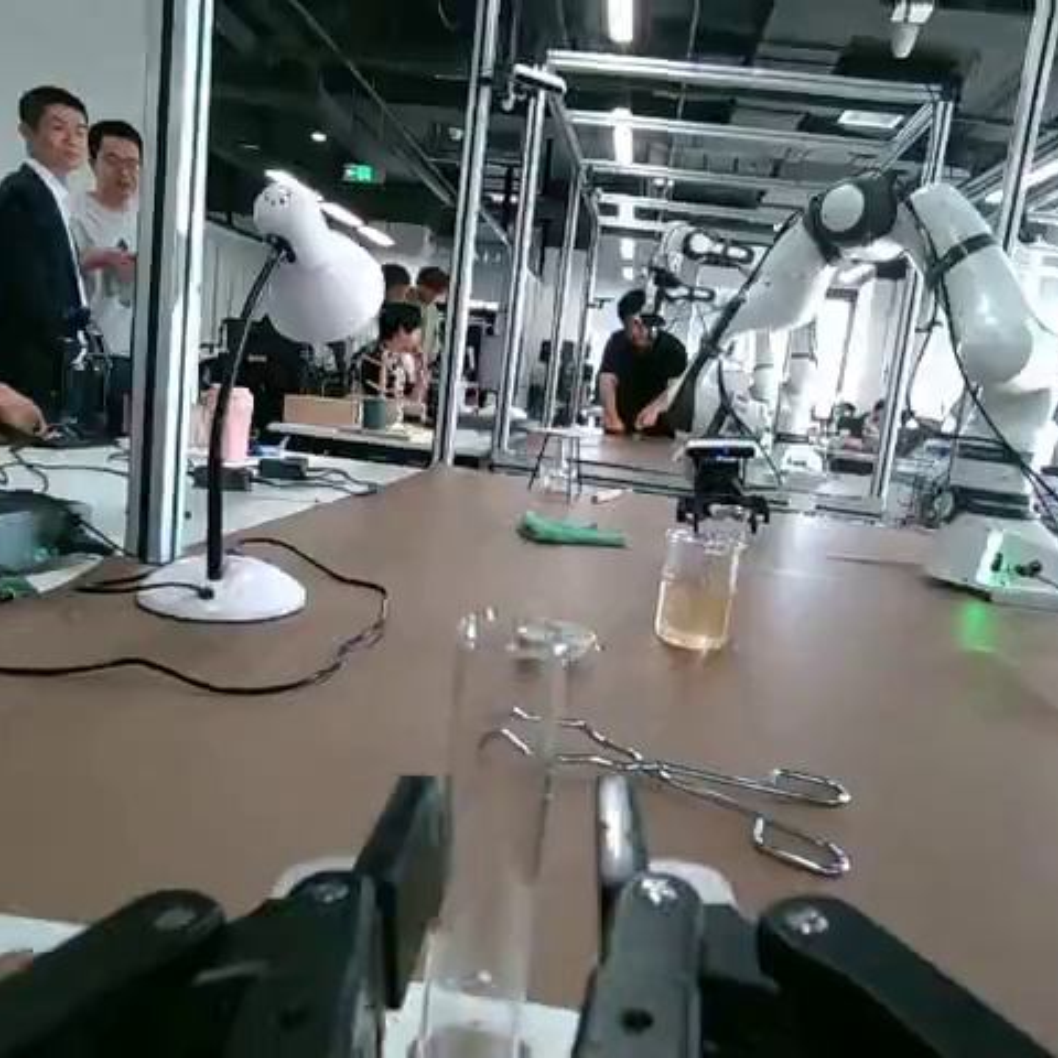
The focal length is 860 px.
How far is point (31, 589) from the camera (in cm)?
71.3
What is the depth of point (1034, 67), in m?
1.775
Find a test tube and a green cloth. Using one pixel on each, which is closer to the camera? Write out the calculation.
Test tube: pixel (510, 662), depth ≈ 14.0 cm
Green cloth: pixel (545, 530), depth ≈ 123.9 cm
Compare the depths: 14.0 < 123.9
Answer: test tube
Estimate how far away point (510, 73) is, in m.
1.807
